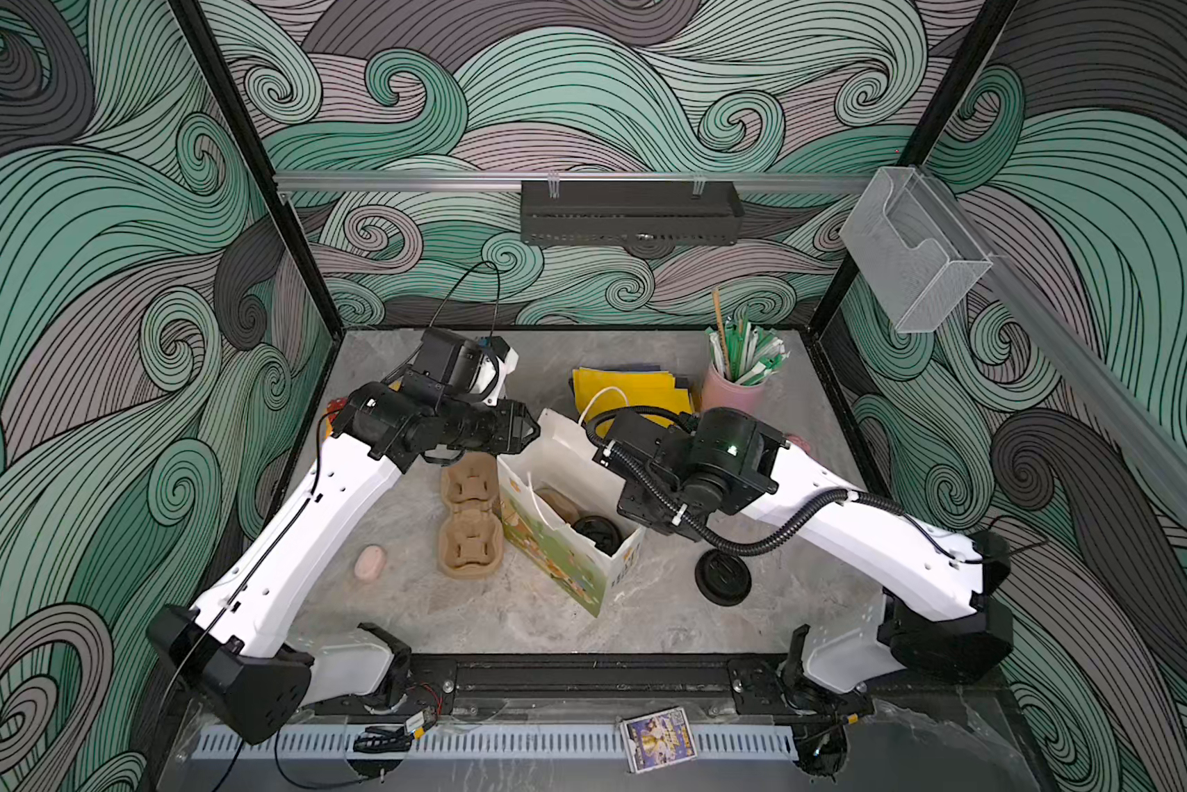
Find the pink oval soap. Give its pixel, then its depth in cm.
(370, 562), 84.8 cm
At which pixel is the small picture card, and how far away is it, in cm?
(655, 739), 69.3 cm
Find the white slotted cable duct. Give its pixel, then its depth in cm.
(526, 741), 71.1 cm
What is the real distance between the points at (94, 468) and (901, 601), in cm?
90.7
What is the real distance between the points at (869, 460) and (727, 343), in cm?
42.1
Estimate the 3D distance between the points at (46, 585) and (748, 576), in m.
0.94
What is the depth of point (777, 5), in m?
0.77
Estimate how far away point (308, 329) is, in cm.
116.1
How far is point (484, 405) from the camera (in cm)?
61.6
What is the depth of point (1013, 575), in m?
0.75
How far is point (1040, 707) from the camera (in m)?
0.70
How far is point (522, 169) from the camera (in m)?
0.97
